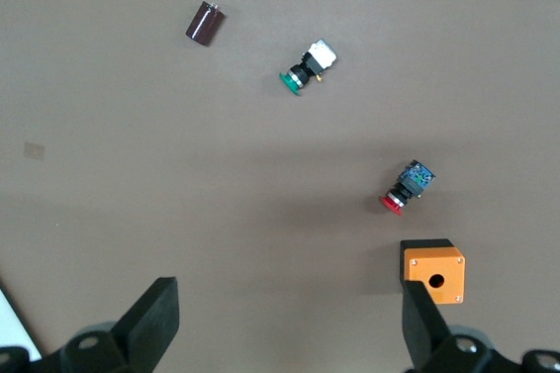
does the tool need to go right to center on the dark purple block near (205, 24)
no

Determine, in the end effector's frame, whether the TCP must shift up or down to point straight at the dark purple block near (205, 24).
Move the gripper up.

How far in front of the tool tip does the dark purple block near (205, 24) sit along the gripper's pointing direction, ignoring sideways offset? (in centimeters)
It's 36.8 centimeters.

